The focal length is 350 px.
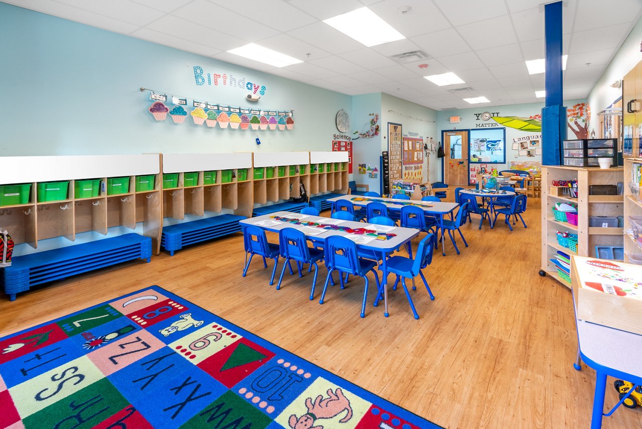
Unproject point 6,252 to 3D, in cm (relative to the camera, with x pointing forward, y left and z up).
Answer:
(346, 312, -38)

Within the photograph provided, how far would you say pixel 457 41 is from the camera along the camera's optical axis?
17.5ft

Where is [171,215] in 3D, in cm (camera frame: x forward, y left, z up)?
(577, 247, -2)

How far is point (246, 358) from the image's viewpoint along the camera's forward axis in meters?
2.56

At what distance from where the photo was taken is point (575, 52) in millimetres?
5988

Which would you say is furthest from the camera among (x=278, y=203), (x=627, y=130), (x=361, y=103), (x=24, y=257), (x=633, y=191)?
(x=361, y=103)

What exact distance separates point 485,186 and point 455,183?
5.89m

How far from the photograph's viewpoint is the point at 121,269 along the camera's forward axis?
4645 mm

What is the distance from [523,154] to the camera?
39.9 ft

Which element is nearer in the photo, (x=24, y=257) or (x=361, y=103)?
(x=24, y=257)

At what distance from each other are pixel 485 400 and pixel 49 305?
402 centimetres

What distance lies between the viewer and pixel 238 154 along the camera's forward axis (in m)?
6.09

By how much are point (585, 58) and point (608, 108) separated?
3.28ft

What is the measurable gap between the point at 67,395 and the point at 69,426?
0.31 metres

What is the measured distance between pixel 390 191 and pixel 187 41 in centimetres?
657

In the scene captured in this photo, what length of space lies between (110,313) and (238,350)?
5.06ft

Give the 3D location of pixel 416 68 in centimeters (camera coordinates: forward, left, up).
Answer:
(687, -188, 288)

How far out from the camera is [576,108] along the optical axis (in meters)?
10.9

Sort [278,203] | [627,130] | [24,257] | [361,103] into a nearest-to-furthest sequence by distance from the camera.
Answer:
1. [627,130]
2. [24,257]
3. [278,203]
4. [361,103]

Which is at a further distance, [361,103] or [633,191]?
[361,103]

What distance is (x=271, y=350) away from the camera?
8.76ft

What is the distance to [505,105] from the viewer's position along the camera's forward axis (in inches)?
484

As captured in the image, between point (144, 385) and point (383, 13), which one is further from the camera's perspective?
point (383, 13)
